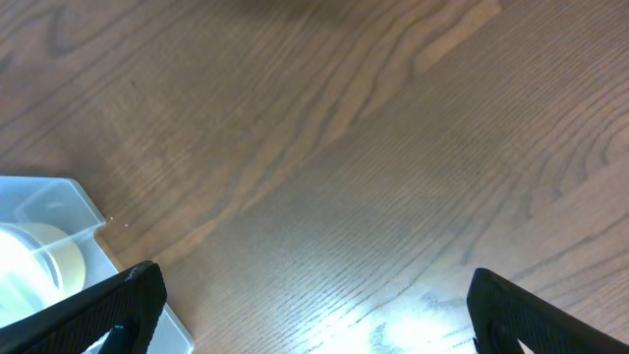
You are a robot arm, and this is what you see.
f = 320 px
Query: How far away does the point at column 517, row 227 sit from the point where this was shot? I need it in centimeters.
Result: 31.2 centimeters
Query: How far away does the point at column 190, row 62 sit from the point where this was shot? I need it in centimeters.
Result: 32.3 centimeters
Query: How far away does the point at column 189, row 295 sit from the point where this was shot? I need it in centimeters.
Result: 34.0 centimeters
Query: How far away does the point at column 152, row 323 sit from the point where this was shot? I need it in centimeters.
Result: 9.2 centimeters
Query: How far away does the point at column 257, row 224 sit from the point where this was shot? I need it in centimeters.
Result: 32.9 centimeters
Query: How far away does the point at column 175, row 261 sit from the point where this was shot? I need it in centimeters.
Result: 33.8 centimeters
